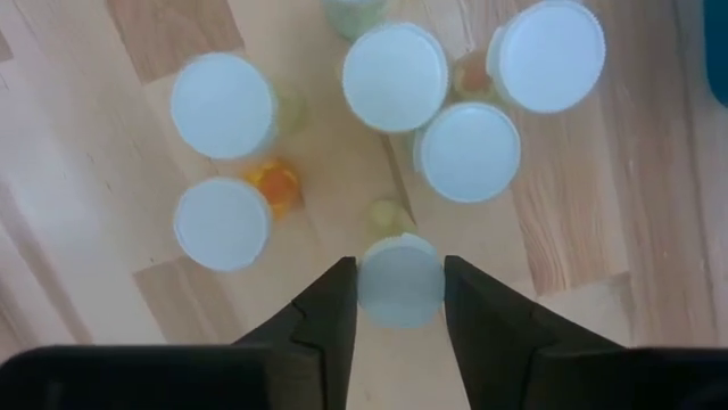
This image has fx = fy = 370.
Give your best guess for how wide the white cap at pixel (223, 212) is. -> 0.026 m.
